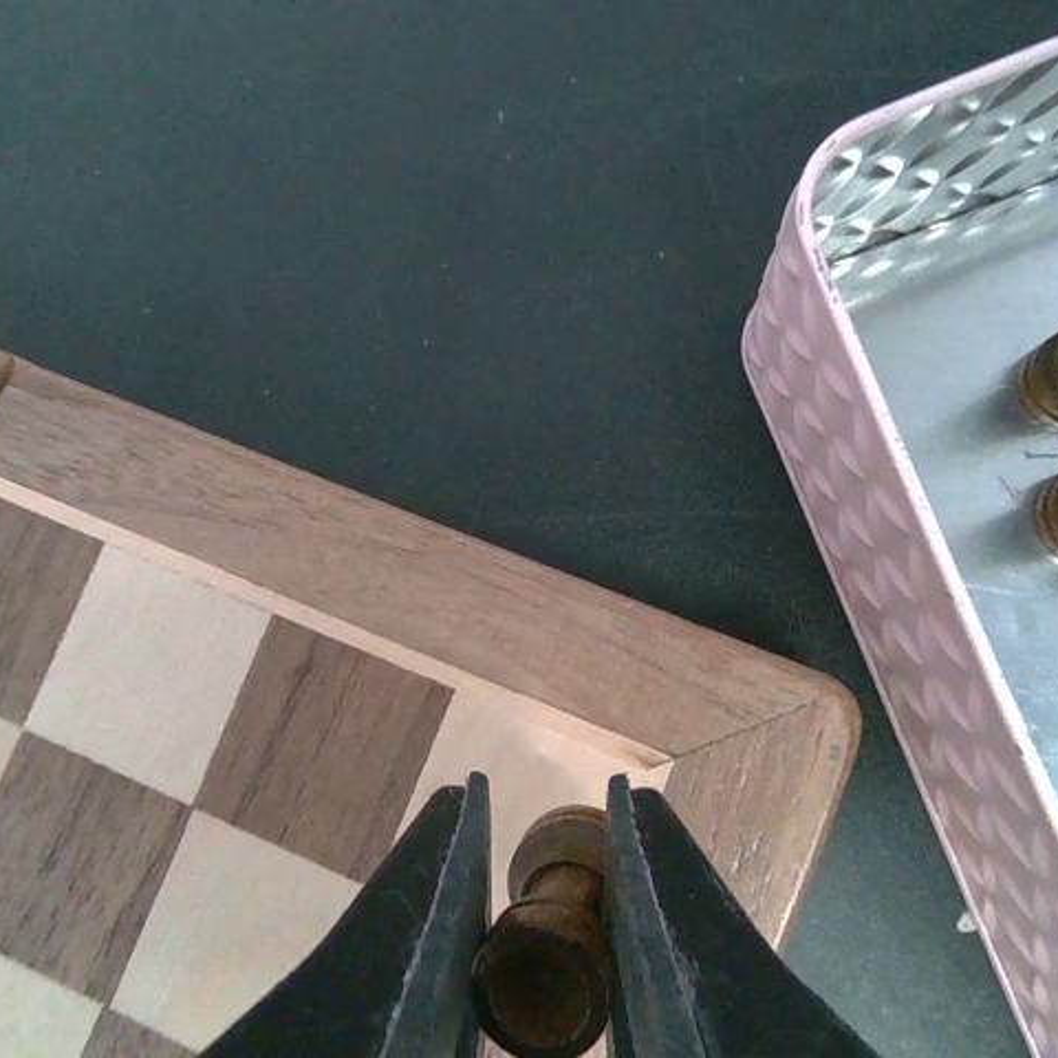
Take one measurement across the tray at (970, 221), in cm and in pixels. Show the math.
True span ~ 12.9 cm
Opposite edges: (996, 65), (996, 966)
Apparent span = 966 - 65 = 901 px
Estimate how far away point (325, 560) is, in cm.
13.0
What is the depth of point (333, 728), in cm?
12.6
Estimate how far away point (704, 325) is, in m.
0.155
